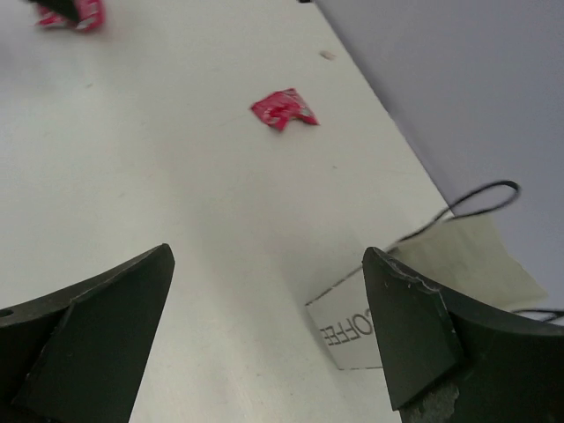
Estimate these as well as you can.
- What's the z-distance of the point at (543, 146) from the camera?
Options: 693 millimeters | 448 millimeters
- 448 millimeters
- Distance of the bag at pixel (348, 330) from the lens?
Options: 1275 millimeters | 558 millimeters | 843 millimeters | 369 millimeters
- 369 millimeters
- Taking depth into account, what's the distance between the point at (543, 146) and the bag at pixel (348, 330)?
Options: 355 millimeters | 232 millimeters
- 355 millimeters
